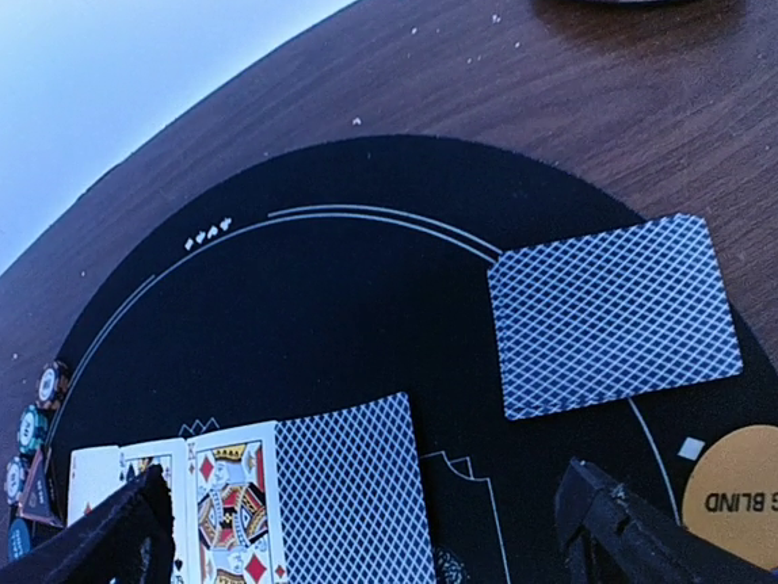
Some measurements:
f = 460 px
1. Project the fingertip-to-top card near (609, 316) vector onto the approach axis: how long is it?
6.3 cm more.
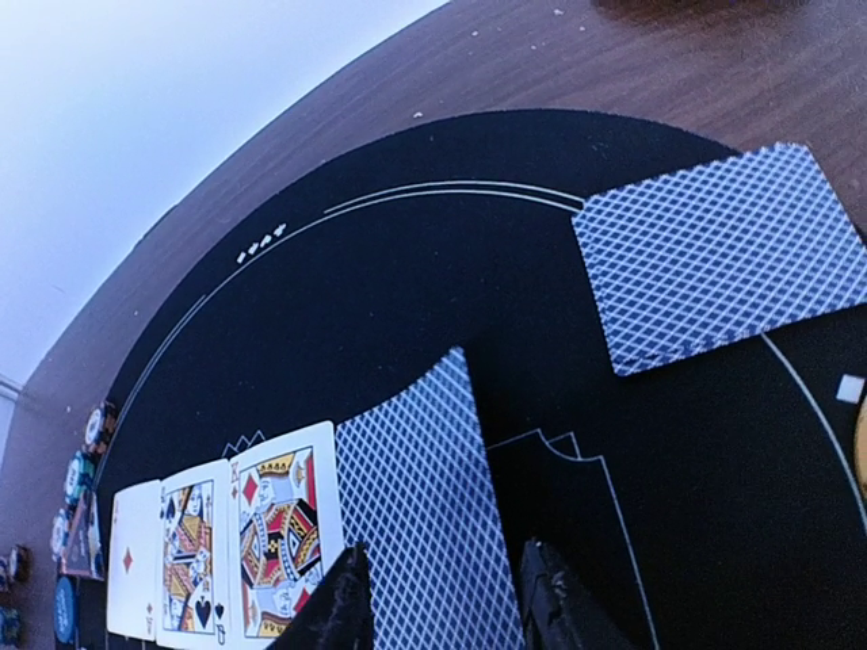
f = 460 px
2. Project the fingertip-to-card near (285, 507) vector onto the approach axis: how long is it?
4.8 cm more.
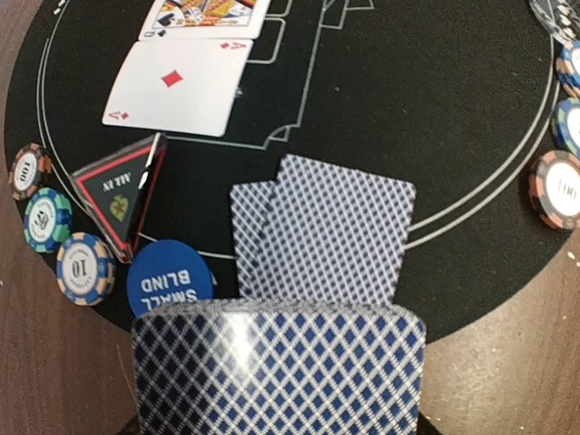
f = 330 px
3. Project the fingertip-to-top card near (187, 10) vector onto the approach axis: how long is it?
15.7 cm more.
